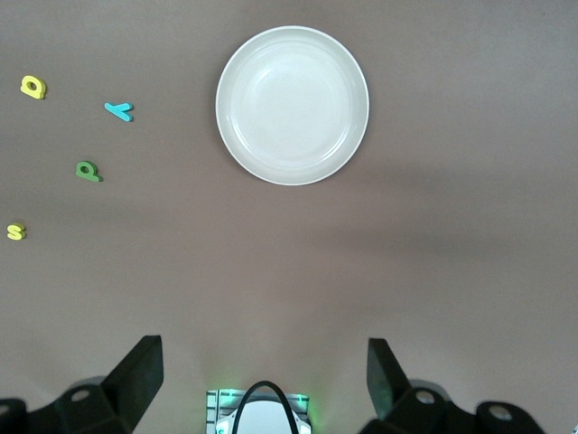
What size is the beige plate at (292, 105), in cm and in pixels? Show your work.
True span ≈ 19.9 cm
Opposite edges: (292, 26), (292, 185)
Span in the image = 185 - 26 = 159 px
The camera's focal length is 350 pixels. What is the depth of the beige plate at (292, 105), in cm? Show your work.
Depth = focal length * true span / span in the image = 350 * 19.9 / 159 = 43.8 cm
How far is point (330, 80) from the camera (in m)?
0.454
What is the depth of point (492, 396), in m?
0.683
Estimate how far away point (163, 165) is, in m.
0.497
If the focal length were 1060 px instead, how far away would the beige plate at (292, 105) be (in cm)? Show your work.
Depth = focal length * true span / span in the image = 1060 * 19.9 / 159 = 132.7 cm
